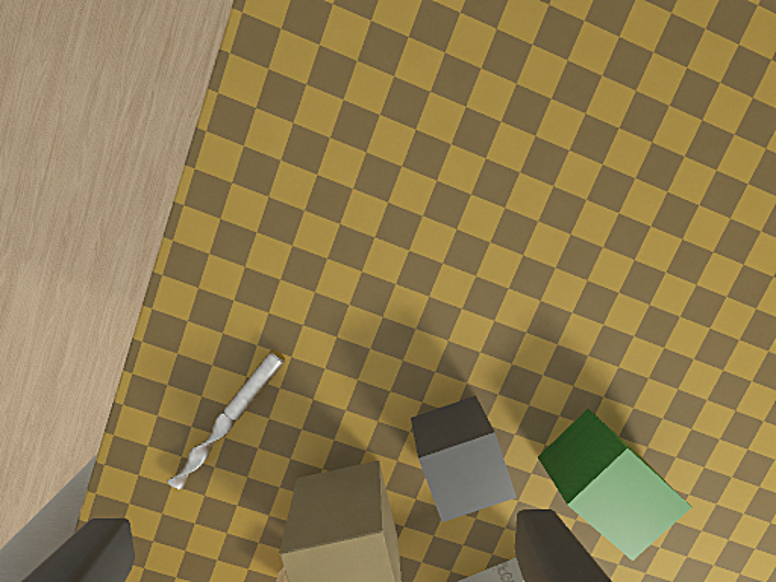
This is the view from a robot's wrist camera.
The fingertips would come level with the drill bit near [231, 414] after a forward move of 210 mm.
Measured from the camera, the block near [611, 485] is 293 mm away.
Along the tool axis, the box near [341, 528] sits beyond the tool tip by 159 mm.
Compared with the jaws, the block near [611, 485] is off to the right.
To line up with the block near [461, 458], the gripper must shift right.
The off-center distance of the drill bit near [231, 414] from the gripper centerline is 82 mm left.
